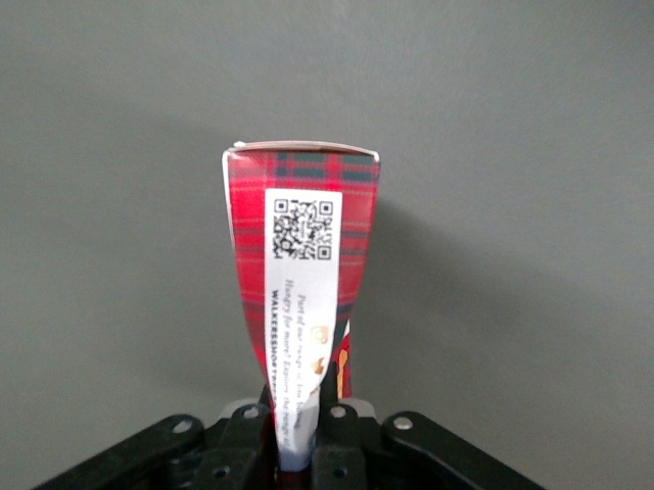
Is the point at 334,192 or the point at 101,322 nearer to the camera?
the point at 334,192

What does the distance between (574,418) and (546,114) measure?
0.236 m

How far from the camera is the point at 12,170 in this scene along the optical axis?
313mm

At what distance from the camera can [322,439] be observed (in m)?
0.101

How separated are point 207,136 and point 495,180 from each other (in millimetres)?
206

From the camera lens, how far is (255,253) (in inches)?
3.88

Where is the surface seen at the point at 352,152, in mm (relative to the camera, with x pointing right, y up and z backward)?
(5, 24, -98)

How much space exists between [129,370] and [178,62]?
0.857 ft

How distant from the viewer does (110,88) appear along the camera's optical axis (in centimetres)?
28.6

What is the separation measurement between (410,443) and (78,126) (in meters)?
0.321

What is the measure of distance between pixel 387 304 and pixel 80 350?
0.277 m

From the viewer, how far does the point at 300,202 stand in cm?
9.6

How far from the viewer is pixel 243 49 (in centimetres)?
26.8

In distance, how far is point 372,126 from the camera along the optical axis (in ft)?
0.893

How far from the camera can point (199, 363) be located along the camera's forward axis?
1.122 feet

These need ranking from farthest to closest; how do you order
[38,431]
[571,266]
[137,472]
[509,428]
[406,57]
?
[38,431] > [509,428] > [571,266] > [406,57] > [137,472]

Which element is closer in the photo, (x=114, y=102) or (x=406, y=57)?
(x=406, y=57)

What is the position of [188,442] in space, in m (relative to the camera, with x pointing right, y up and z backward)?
(-0.037, -0.051, -0.104)

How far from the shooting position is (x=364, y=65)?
0.262 m

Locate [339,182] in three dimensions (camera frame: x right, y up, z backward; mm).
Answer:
(2, 17, -97)

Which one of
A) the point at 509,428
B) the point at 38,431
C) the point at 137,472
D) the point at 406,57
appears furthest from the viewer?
the point at 38,431

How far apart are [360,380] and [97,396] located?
0.245 m

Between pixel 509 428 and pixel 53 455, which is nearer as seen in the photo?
pixel 509 428
